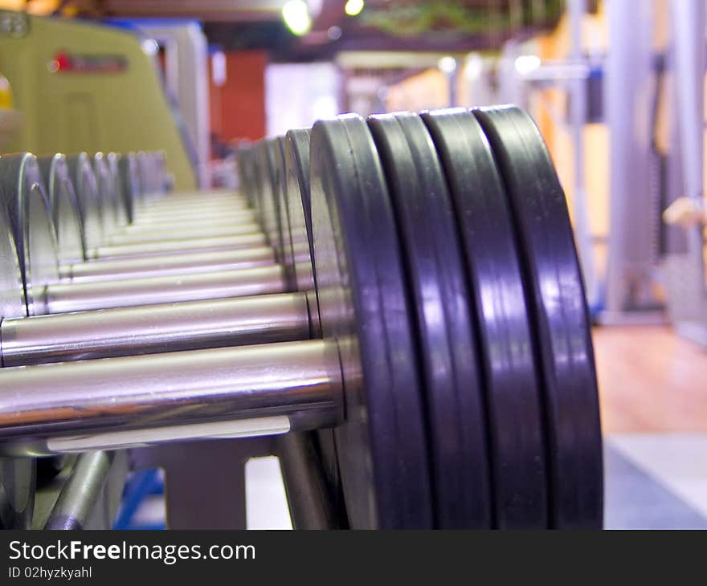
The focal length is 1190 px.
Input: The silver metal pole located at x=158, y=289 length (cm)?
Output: 13.6
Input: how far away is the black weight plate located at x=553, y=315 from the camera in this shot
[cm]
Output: 46.0
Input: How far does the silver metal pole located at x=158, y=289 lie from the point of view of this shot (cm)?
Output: 65.4
